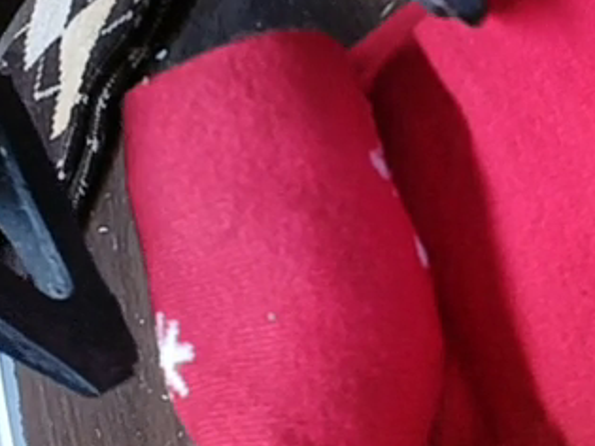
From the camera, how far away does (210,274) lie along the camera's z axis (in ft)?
0.256

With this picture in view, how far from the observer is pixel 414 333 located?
74 millimetres

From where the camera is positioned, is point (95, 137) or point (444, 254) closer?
point (444, 254)

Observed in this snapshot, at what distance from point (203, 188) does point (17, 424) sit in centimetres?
18.1

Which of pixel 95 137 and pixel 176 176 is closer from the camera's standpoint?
pixel 176 176

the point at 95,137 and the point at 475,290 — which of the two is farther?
the point at 95,137

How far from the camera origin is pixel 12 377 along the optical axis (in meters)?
0.220

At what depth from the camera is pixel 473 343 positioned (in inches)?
3.15

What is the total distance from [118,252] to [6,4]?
72 millimetres

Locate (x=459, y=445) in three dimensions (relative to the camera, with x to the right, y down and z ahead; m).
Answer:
(0.021, 0.030, 0.081)

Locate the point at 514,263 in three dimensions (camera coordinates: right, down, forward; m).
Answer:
(0.027, 0.005, 0.076)

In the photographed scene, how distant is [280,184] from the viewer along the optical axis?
0.247ft

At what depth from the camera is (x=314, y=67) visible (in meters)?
0.082

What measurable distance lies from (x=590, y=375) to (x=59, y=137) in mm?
158

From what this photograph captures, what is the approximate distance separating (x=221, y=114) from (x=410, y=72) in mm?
28

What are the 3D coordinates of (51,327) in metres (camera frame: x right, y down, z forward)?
(-0.038, 0.017, 0.094)

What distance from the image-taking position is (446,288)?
0.270 feet

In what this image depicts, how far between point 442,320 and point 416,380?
1.3 cm

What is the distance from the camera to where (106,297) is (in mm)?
108

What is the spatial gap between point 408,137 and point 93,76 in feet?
0.338

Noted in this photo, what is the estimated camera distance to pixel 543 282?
0.239ft
